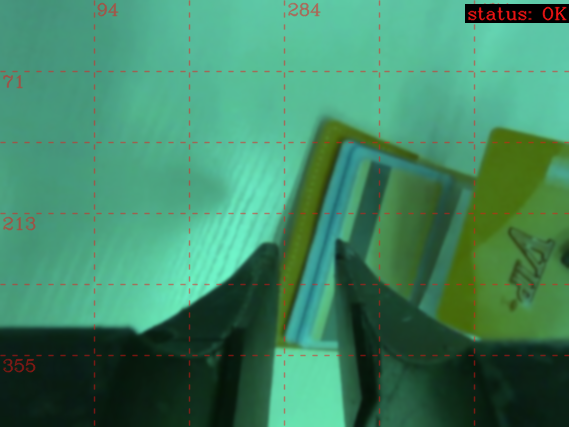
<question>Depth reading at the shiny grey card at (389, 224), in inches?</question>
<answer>8.5 inches.</answer>
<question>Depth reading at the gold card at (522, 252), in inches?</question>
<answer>6.5 inches from the camera.</answer>
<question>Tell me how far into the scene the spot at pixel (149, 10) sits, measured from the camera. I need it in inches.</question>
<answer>The depth is 6.1 inches.</answer>
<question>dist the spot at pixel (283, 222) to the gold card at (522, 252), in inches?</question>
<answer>The distance is about 3.8 inches.</answer>
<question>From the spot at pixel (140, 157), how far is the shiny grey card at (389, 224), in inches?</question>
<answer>That's roughly 4.6 inches.</answer>
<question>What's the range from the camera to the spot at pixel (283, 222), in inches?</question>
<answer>It's roughly 7.8 inches from the lens.</answer>
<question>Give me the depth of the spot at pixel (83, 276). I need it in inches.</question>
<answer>The depth is 6.6 inches.</answer>
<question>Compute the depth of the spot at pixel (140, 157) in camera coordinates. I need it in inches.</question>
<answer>It's 6.5 inches away.</answer>
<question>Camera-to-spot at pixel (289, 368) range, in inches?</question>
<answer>Close to 8.6 inches.</answer>
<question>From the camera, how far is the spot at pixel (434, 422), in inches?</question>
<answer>I'd say 1.7 inches.</answer>
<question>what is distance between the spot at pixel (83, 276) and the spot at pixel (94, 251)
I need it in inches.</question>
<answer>approx 0.4 inches</answer>
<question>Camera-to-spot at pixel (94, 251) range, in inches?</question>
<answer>Roughly 6.5 inches from the viewpoint.</answer>
